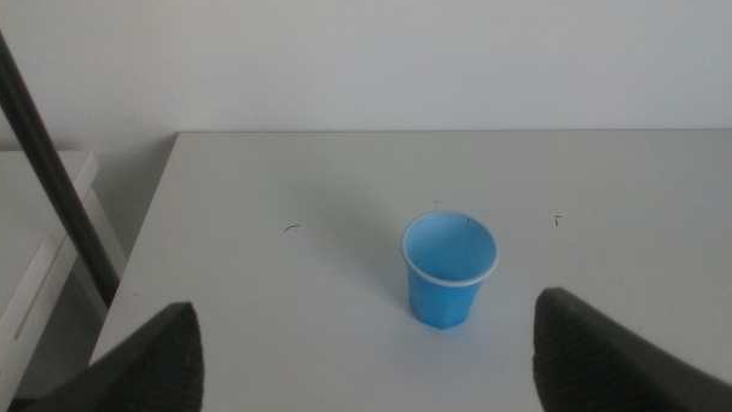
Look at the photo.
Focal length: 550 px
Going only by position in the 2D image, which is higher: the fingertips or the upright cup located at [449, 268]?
The upright cup located at [449, 268] is higher in the 2D image.
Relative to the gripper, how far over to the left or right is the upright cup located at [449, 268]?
Should be 7.6 cm to the right.
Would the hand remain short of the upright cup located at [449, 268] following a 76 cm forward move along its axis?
no
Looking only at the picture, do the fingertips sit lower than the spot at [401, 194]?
Yes.
